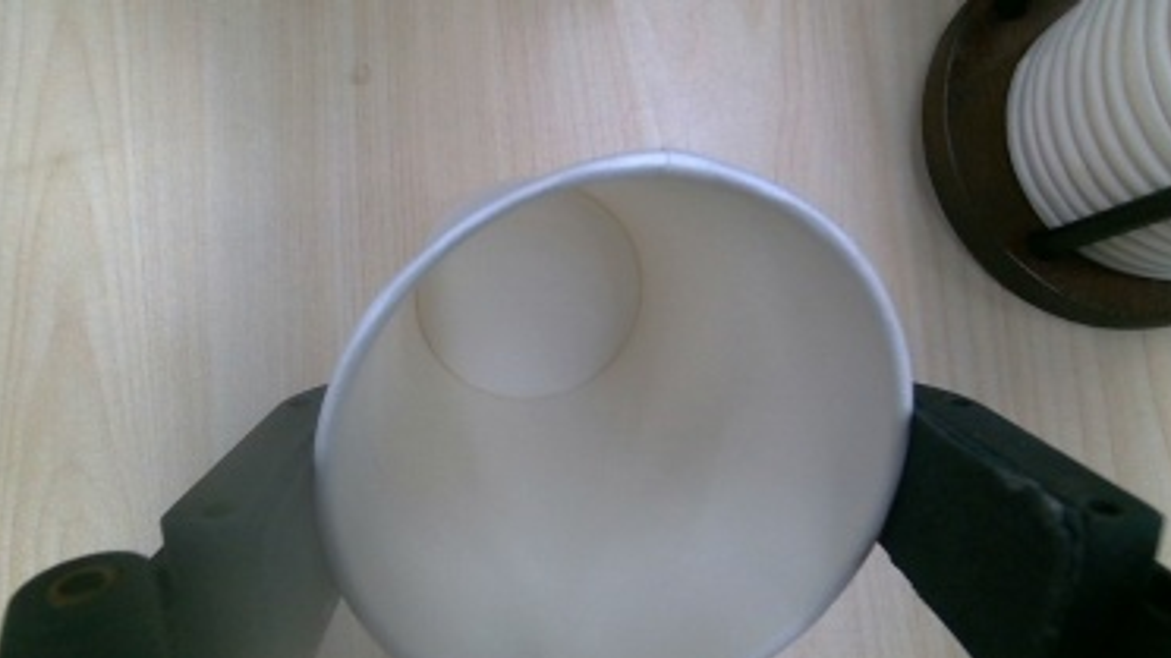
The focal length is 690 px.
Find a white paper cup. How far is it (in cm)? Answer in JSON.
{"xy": [605, 473], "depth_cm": 13.0}
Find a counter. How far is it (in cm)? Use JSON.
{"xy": [80, 190], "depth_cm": 17.7}
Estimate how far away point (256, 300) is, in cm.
17.6
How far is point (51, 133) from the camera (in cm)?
17.9
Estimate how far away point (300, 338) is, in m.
0.175
